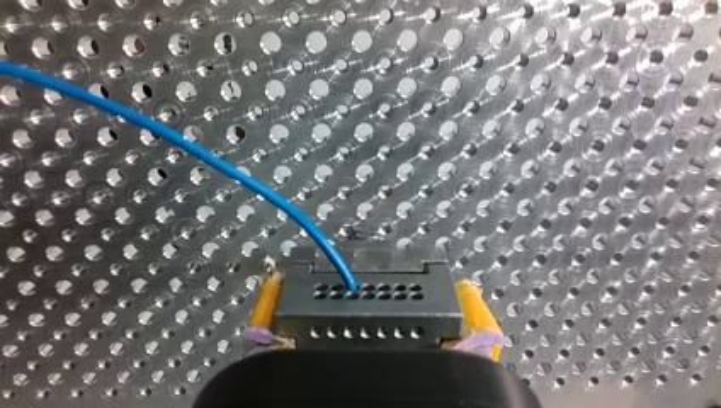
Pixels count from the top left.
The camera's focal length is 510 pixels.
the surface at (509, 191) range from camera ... 253 mm
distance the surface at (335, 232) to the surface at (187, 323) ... 98 mm
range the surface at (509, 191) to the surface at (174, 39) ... 170 mm
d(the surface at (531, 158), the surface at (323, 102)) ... 102 mm
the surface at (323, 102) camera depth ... 235 mm
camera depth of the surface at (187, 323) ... 280 mm
